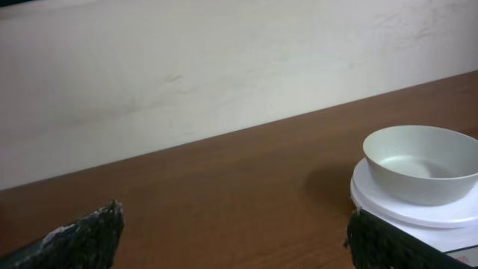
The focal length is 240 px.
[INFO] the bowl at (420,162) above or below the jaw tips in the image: above
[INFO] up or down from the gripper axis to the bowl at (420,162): down
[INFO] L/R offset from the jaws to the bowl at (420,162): right 9.6 in
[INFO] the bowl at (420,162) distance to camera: 12.7 in
